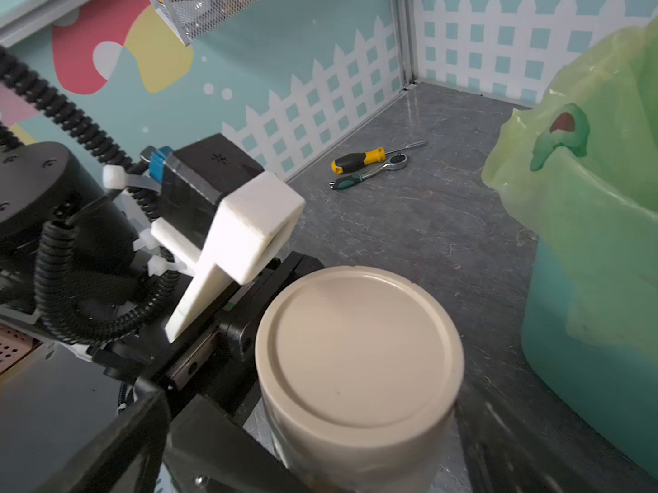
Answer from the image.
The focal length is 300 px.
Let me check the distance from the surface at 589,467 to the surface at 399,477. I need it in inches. 11.8 inches
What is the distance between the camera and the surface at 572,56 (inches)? 21.0 inches
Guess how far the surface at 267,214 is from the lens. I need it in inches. 4.1 inches
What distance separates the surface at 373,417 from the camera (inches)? 3.8 inches
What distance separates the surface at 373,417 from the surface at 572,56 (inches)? 26.7 inches
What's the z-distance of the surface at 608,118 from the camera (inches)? 7.5 inches
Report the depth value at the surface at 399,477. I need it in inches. 4.2 inches
